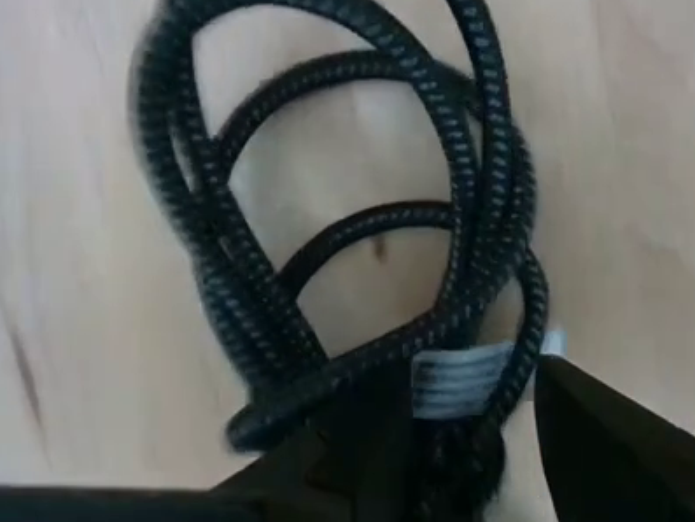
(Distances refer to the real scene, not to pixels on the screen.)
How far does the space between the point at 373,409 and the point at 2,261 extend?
0.093 m

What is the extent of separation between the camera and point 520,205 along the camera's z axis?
100 millimetres

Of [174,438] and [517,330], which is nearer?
[517,330]

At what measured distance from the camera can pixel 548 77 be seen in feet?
0.328

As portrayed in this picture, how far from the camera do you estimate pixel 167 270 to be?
122 mm

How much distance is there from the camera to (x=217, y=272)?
109mm

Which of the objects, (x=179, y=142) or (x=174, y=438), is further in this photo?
(x=174, y=438)

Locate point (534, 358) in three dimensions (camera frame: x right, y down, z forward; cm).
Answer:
(3.6, 1.9, 10.5)

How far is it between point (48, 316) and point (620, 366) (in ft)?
0.398

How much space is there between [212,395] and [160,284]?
2.6 cm

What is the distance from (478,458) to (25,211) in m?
0.105

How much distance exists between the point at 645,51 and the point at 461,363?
65 mm

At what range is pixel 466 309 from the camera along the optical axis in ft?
0.326

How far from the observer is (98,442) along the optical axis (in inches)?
5.28

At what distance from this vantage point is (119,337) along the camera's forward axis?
0.128 m

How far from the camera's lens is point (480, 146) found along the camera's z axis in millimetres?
101

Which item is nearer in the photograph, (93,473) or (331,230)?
(331,230)

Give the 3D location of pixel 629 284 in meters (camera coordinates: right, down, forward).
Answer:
(0.055, 0.005, 0.104)

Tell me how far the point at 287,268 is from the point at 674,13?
8.4 cm

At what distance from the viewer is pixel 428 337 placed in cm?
10.0

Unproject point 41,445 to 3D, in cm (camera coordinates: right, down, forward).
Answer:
(-7.0, 4.3, 13.7)
